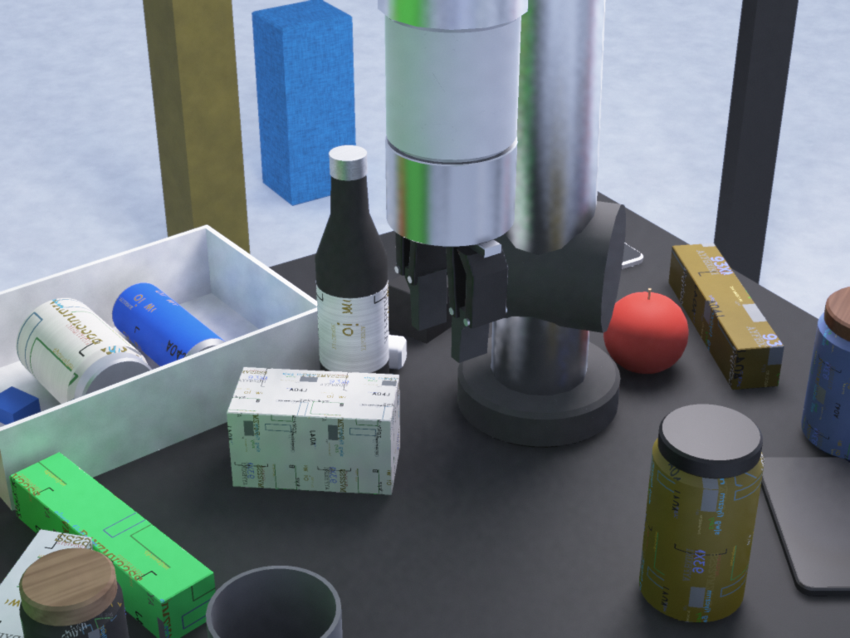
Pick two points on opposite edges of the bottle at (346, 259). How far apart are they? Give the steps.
True span ≈ 5.8 cm
Opposite edges: (315, 260), (386, 259)
Apparent span = √((386 − 315)² + (260 − 259)²) = 71 px
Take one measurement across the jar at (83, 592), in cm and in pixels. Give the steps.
True span ≈ 5.9 cm
Opposite edges: (20, 592), (122, 592)
Apparent span = 122 − 20 = 102 px
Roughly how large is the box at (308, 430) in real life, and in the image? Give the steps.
True span ≈ 13.5 cm
Opposite edges: (227, 426), (399, 435)
Apparent span = √((399 − 227)² + (435 − 426)²) = 172 px
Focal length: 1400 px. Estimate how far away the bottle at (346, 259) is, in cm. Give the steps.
Depth = focal length × true span ÷ apparent span = 1400 × 5.8 ÷ 71 = 114.4 cm
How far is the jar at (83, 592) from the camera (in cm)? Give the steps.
Depth = focal length × true span ÷ apparent span = 1400 × 5.9 ÷ 102 = 81.0 cm
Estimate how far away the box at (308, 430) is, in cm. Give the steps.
Depth = focal length × true span ÷ apparent span = 1400 × 13.5 ÷ 172 = 109.9 cm
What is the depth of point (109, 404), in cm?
111.0
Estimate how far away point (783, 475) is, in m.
1.117
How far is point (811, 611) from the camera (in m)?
0.995
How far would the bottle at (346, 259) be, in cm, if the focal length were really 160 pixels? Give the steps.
Depth = focal length × true span ÷ apparent span = 160 × 5.8 ÷ 71 = 13.1 cm
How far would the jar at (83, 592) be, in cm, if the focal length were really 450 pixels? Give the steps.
Depth = focal length × true span ÷ apparent span = 450 × 5.9 ÷ 102 = 26.0 cm
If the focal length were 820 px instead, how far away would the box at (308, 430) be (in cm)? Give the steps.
Depth = focal length × true span ÷ apparent span = 820 × 13.5 ÷ 172 = 64.4 cm
